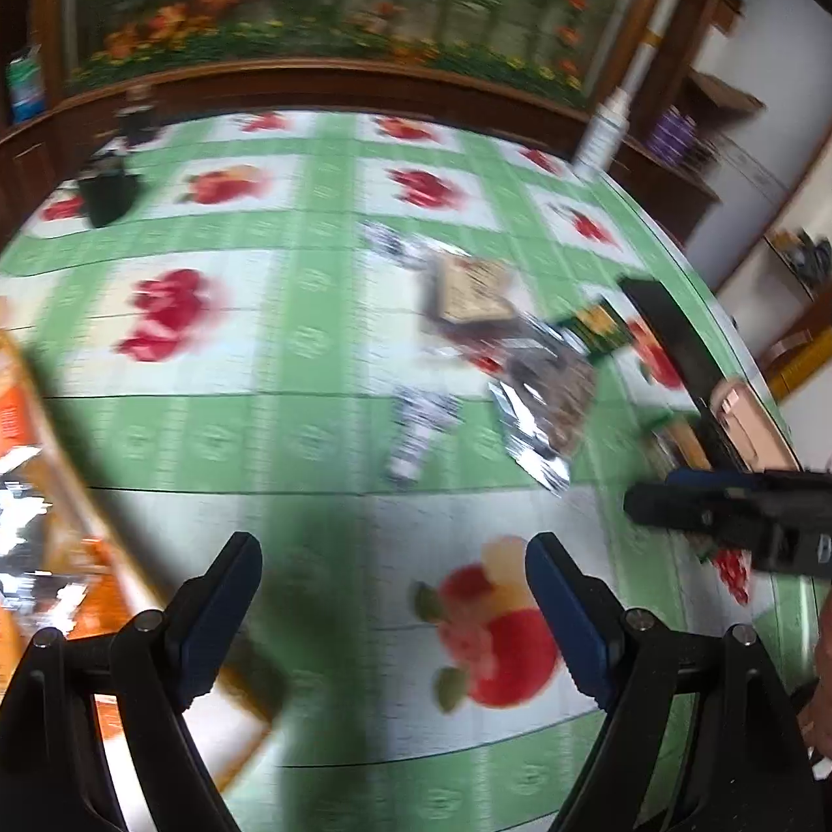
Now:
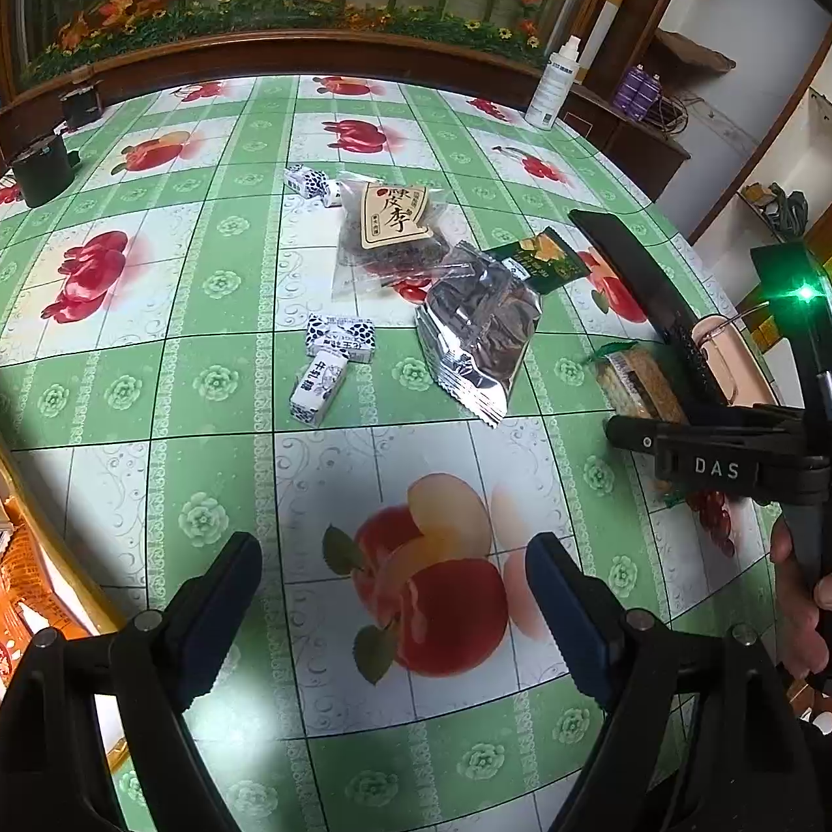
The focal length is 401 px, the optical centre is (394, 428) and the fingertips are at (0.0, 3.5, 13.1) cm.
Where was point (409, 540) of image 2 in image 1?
[482, 593]
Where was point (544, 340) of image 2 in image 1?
[596, 410]
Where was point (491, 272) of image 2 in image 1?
[557, 349]
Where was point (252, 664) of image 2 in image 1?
[341, 700]
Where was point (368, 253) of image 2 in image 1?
[450, 325]
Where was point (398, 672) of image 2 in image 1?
[467, 705]
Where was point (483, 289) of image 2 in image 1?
[549, 364]
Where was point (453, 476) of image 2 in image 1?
[520, 538]
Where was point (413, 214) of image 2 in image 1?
[492, 291]
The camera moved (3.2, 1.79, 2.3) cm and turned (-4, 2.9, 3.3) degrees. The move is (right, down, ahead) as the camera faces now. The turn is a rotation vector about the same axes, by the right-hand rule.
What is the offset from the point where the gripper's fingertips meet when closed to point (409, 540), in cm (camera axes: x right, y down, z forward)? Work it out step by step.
In image 1: (482, 593)
Lens distortion: too large to triangulate
Depth ≈ 16.6 cm
Right of the camera ≈ 0.6 cm
Down from the camera ≈ 4.8 cm
From the fingertips = (right, down, depth) − fingertips = (0.6, 4.8, 16.6) − (0.0, 3.5, 13.1) = (0.6, 1.3, 3.5) cm
Between the fingers? no
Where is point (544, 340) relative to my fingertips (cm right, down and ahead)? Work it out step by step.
In image 1: (596, 410)
Lens distortion: too large to triangulate
Depth ≈ 23.4 cm
Right of the camera ≈ 9.4 cm
Down from the camera ≈ -5.5 cm
From the fingertips = (right, down, depth) − fingertips = (9.4, -5.5, 23.4) − (0.0, 3.5, 13.1) = (9.4, -9.0, 10.3) cm
Between the fingers? no
